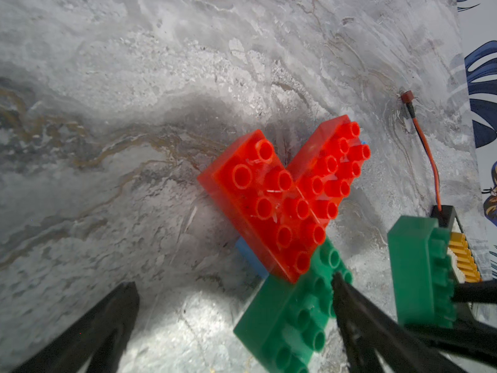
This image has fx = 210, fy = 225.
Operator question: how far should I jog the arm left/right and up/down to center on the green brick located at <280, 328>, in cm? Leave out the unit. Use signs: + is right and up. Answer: 2, -1
